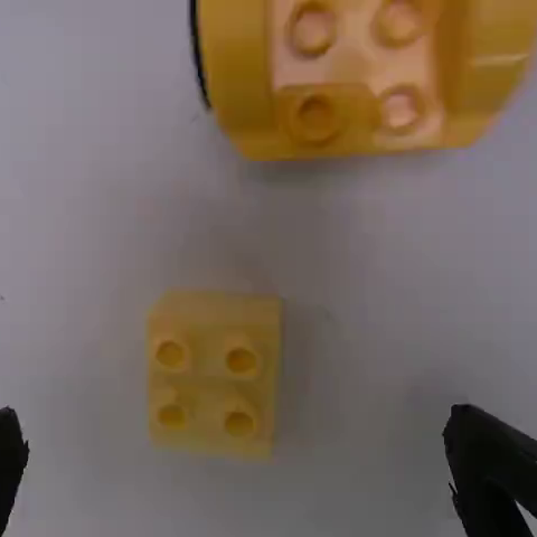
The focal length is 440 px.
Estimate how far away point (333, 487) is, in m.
0.13
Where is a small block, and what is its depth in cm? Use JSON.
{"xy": [205, 386], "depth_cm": 10.4}
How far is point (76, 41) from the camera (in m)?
0.11
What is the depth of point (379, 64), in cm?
8.1
